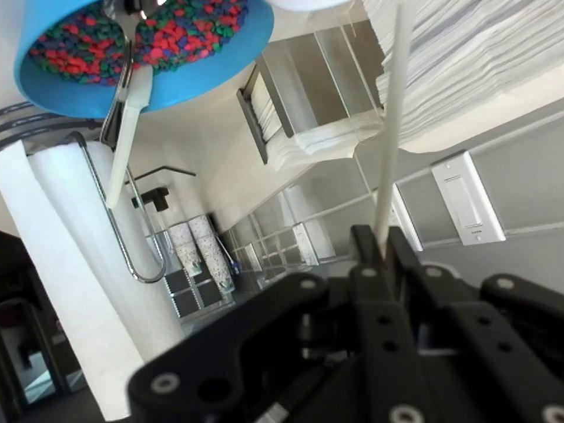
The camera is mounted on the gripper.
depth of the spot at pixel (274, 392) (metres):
0.11
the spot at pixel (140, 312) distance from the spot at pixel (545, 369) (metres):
0.41
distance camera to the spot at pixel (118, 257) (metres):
0.44
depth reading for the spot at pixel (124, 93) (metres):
0.34
